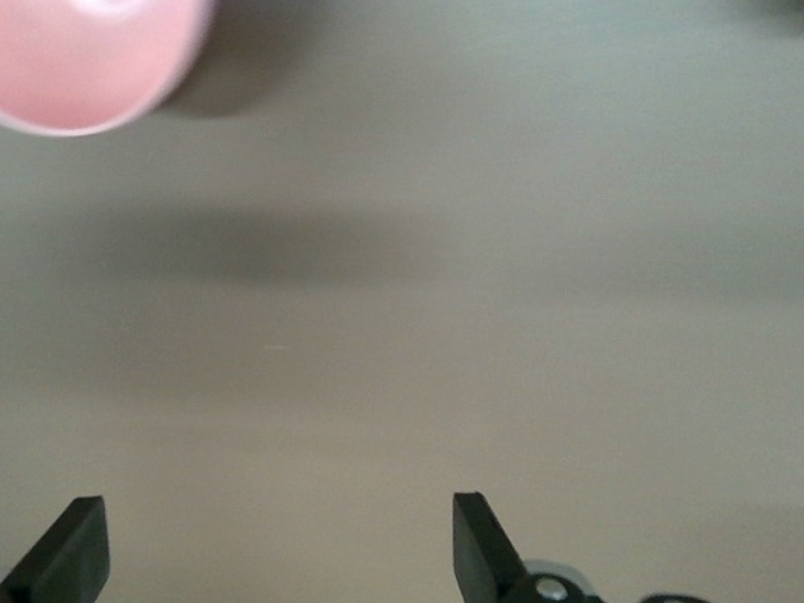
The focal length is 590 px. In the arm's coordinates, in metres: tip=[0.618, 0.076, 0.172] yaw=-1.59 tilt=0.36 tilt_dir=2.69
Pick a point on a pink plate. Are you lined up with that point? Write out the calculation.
Pink plate: pixel (63, 28)
Spot straight below the gripper: (348, 258)
Error right in the image ≈ -0.139 m
Error up in the image ≈ 0.117 m
Image right, in the arm's axes = (cos(yaw), sin(yaw)) = (cos(-1.59), sin(-1.59)) = (-0.019, -1.000)
Image up, in the arm's axes = (-sin(yaw), cos(yaw)) = (1.000, -0.019)
Move = error right * image right + error up * image up = -0.139 * (-0.019, -1.000) + 0.117 * (1.000, -0.019) = (0.120, 0.137) m
Target = tip + move = (0.618, 0.076) + (0.120, 0.137) = (0.738, 0.213) m
Length of the move = sqrt(0.120^2 + 0.137^2) = 0.182 m
Lined up (within 0.02 m)? 0.182 >= 0.02, so no
